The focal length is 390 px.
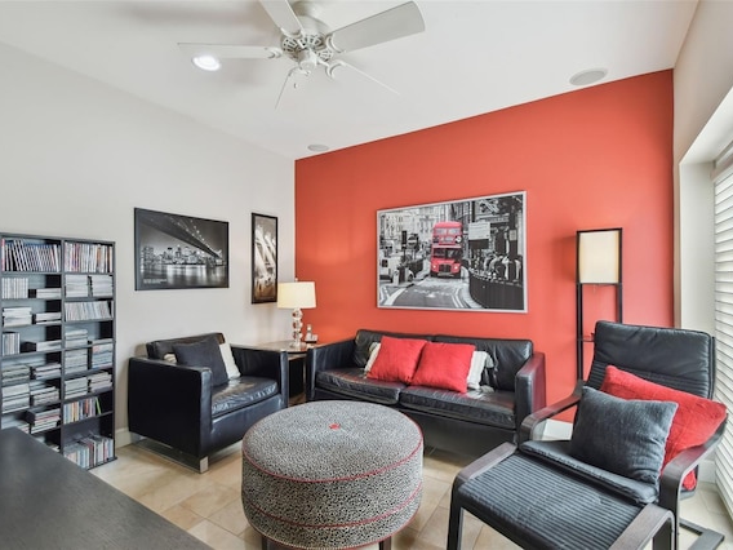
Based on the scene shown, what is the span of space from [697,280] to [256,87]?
133 inches

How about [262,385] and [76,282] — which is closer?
[76,282]

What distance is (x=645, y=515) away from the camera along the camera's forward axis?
4.75 feet

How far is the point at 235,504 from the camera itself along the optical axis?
227 cm

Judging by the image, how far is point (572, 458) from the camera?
184cm

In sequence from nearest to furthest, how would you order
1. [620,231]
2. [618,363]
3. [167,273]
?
[618,363]
[620,231]
[167,273]

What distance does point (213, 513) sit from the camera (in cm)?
218

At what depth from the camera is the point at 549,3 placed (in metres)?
2.13

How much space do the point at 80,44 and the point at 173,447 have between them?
2774 mm

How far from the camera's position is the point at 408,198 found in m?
3.97

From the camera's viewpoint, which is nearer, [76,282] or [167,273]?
[76,282]

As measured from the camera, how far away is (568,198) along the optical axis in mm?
3195

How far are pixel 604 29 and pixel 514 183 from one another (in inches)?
49.9

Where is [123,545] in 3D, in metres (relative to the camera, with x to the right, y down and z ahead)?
(-0.40, 0.45, 0.63)

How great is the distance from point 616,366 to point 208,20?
312 centimetres

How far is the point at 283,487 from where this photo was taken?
165 centimetres

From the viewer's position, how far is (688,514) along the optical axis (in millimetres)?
2232

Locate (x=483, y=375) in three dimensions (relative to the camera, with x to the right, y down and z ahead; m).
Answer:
(0.95, 0.82, 3.22)

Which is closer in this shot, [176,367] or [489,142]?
[176,367]

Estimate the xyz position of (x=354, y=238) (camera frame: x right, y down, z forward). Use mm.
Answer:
(-141, -410, 4330)

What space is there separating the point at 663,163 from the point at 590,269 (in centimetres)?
91

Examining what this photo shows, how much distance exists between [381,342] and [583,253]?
5.93ft

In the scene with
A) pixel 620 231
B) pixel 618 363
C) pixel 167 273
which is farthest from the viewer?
pixel 167 273
